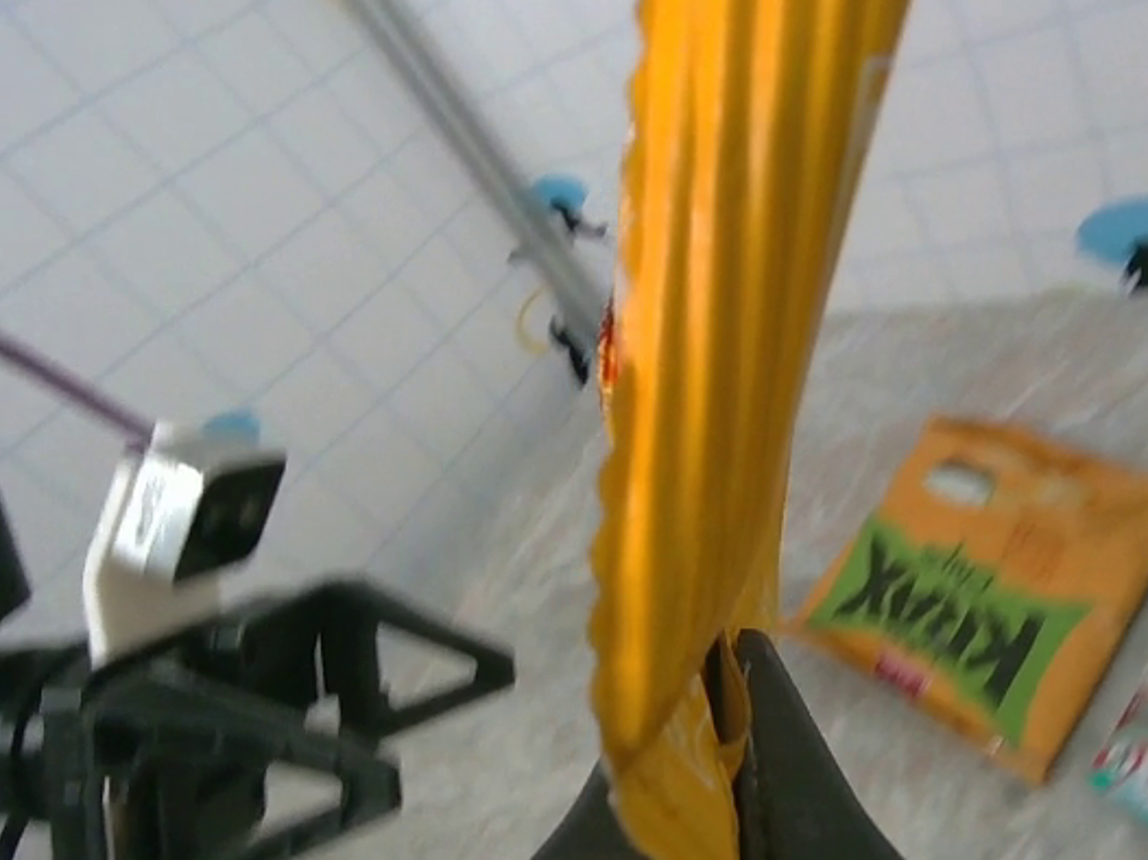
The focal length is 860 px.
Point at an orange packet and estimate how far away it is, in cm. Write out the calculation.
Pixel: (985, 594)
Edges: (916, 703), (1059, 446)
Apparent size = sqrt((1059 - 916)^2 + (703 - 446)^2) = 294 px
Actual size: about 15.8 cm
Depth = focal length * actual size / apparent size = 860 * 15.8 / 294 = 46.2 cm
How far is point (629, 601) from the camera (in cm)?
6.9
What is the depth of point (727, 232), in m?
0.06
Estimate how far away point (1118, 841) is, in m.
0.34
